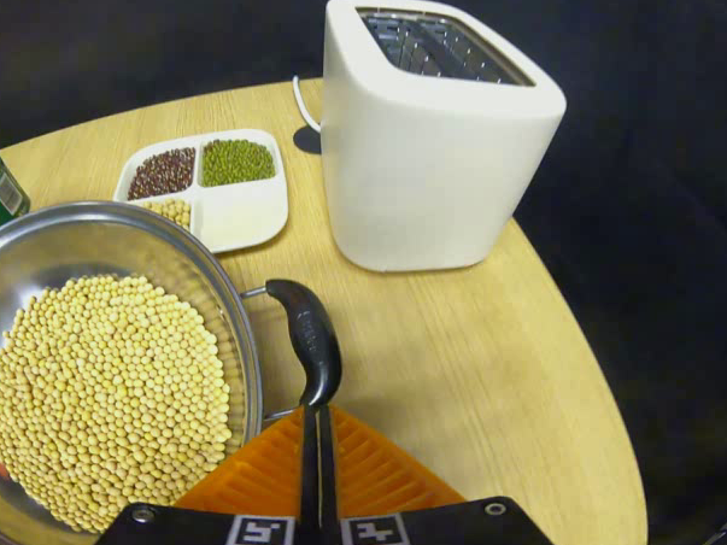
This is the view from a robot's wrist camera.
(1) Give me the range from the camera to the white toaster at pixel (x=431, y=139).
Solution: ~0.173 meters
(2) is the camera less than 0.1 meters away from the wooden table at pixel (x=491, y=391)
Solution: no
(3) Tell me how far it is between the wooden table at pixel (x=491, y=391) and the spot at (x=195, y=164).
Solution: ~0.315 meters
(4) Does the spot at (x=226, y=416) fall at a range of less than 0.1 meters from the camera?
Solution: no
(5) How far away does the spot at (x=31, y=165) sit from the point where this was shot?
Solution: ~0.322 meters
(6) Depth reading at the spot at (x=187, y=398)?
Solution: ~0.194 meters
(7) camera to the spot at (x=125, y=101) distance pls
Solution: ~0.401 meters
